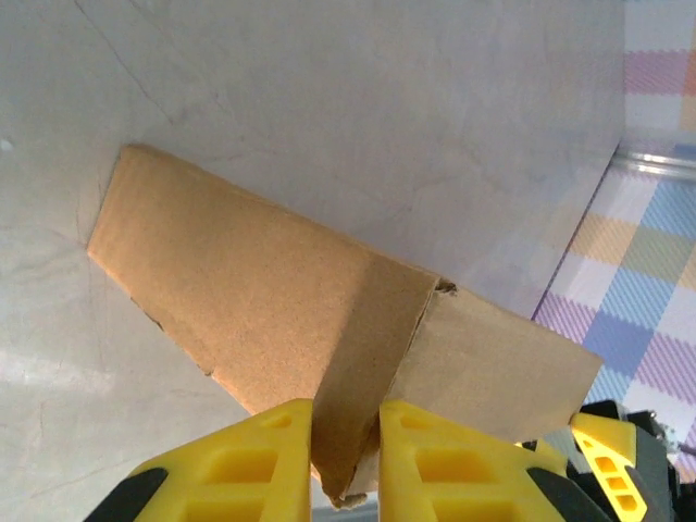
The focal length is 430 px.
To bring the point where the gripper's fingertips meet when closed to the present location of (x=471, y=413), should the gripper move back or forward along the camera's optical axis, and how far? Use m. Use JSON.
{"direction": "forward", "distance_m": 0.035}

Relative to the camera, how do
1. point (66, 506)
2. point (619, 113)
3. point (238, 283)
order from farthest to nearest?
point (619, 113) > point (66, 506) > point (238, 283)

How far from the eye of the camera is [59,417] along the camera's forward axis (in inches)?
7.93

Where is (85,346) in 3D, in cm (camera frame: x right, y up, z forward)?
(-12.1, -4.0, 19.9)

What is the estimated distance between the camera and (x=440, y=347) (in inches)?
3.68

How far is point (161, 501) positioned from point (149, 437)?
218 mm

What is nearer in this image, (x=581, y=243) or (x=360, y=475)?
(x=360, y=475)

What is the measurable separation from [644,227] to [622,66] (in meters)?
0.293

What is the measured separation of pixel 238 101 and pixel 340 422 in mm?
177

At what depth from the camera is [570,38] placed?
0.468m

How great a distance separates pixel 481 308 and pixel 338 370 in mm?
39

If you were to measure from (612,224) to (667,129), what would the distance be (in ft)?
0.581

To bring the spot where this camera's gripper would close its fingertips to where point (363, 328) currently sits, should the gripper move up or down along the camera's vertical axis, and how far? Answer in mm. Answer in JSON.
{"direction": "up", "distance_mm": 21}

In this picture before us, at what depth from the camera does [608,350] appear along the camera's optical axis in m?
0.721

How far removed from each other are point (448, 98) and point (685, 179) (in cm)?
65.9

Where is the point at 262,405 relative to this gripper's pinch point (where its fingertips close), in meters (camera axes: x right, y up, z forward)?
(-0.020, 0.001, 0.010)

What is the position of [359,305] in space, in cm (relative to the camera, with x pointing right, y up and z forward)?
(0.4, -0.9, 9.0)

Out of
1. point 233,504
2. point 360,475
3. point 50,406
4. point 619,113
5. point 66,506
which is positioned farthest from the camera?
point 619,113

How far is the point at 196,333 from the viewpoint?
4.89 inches

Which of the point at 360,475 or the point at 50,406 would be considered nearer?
the point at 360,475

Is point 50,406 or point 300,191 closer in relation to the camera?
point 50,406

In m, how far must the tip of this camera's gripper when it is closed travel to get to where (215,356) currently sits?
0.044

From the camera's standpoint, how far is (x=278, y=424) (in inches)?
3.15

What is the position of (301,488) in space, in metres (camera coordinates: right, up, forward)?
(-0.006, -0.032, 0.060)

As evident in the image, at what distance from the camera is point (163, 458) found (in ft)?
0.218

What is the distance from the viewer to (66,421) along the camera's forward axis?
20.5 centimetres

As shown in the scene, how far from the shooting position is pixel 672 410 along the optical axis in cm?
64.8
